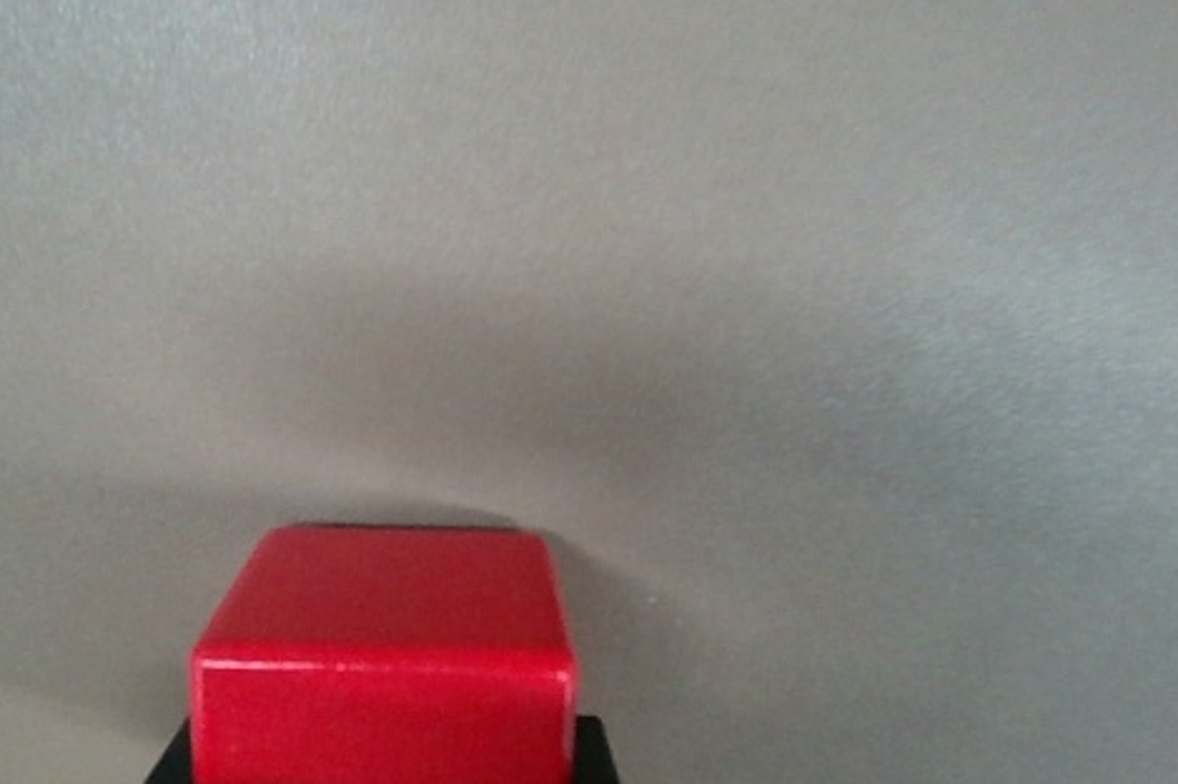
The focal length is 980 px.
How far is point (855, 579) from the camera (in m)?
0.174
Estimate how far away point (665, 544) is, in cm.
17.4
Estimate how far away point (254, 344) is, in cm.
16.8
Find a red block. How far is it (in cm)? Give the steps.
Pixel: (382, 672)
Opposite edges: (195, 747), (571, 754)
Apparent size = √((571 − 195)² + (754 − 747)²) = 376 px
Actual size ≈ 4.9 cm
Distance = focal length × actual size ÷ apparent size = 980 × 4.9 ÷ 376 = 12.8 cm
